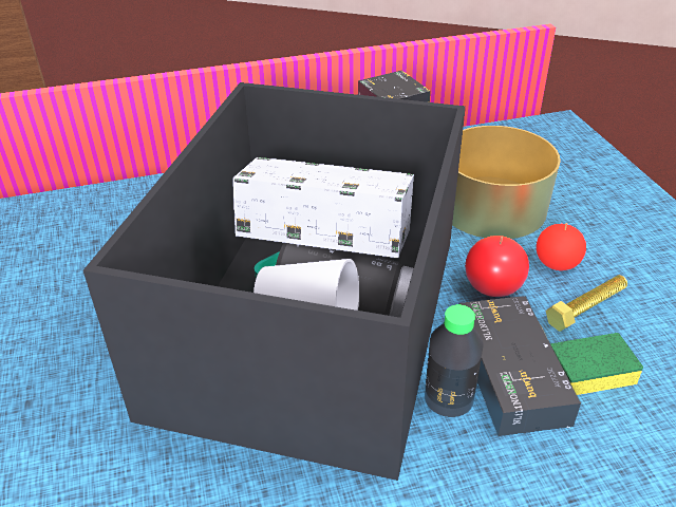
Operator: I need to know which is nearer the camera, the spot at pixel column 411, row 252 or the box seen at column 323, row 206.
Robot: the box seen at column 323, row 206
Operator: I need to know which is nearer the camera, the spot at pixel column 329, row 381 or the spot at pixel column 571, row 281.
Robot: the spot at pixel column 329, row 381
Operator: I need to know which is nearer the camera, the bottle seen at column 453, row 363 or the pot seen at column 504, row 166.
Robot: the bottle
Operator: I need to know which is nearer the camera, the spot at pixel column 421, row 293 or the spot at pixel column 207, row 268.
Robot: the spot at pixel column 421, row 293
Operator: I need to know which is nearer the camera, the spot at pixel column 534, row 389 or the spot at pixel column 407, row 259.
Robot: the spot at pixel column 534, row 389
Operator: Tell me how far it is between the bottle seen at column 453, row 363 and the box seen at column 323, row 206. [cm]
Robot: about 21.4 centimeters
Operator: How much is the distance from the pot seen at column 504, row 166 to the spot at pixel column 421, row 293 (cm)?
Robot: about 54.2 centimeters
